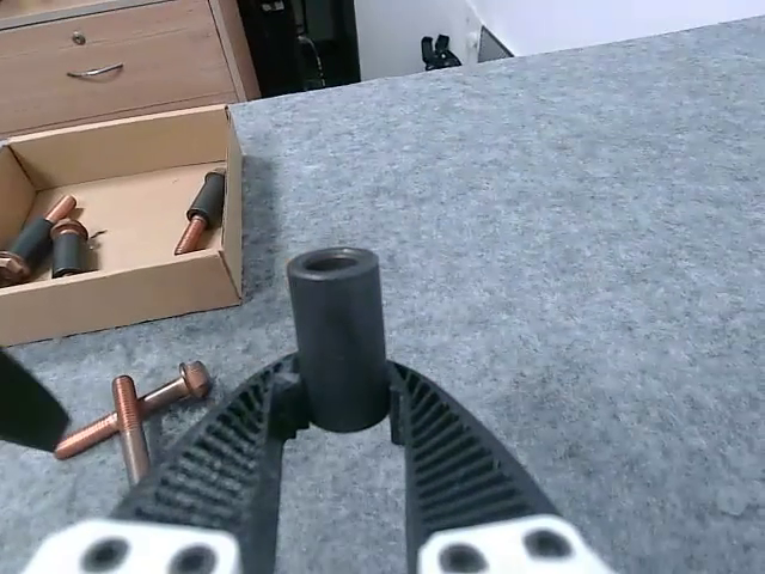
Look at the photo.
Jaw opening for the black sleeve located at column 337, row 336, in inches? 0.8 in
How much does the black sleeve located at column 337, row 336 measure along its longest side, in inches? 1.6 in
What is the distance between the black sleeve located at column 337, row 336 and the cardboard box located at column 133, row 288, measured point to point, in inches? 7.5 in
